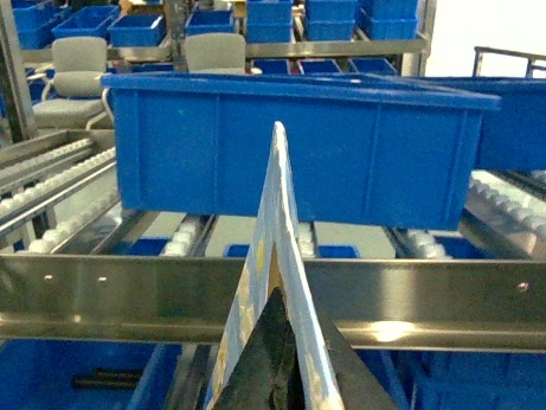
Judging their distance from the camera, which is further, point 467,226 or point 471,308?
point 467,226

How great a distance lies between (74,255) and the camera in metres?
0.48

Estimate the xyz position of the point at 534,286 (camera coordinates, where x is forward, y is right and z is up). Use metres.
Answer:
(0.493, 0.262, -0.081)

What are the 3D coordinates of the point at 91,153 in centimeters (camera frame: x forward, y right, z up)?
(138.0, -53.7, 15.3)

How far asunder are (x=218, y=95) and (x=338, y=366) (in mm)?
527

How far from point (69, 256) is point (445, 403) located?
73.4cm

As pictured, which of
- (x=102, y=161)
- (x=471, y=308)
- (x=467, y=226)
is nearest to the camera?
(x=471, y=308)

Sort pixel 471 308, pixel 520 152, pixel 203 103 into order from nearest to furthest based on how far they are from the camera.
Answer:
pixel 471 308 < pixel 203 103 < pixel 520 152

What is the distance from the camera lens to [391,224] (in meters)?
0.62

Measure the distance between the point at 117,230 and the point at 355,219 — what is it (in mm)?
304

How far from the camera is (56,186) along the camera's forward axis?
2.946 ft

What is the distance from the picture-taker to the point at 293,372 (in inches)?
3.15

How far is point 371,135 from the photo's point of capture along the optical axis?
58.0 centimetres

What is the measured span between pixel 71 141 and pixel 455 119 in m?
1.16

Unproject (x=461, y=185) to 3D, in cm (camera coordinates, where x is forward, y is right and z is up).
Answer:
(59.3, 22.9, 2.4)

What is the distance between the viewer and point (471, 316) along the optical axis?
50.2 cm

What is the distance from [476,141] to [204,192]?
34.0cm

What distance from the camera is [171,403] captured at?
3.453 ft

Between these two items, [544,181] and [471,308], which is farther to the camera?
[544,181]

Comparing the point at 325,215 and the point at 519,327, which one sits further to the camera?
the point at 325,215

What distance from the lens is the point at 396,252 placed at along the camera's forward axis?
1.996 feet

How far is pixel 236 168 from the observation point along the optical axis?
605mm

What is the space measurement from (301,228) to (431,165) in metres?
0.18
